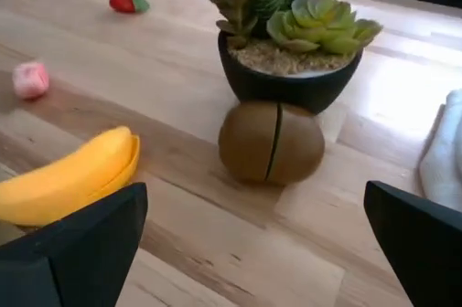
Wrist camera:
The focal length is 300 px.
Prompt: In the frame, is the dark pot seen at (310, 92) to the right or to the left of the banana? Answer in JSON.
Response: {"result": "right"}

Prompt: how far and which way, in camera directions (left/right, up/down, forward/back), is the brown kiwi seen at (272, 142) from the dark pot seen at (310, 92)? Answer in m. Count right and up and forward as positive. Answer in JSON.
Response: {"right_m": -0.026, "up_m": -0.032, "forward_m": -0.017}

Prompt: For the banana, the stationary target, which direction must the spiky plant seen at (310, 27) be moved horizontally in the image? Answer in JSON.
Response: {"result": "left"}

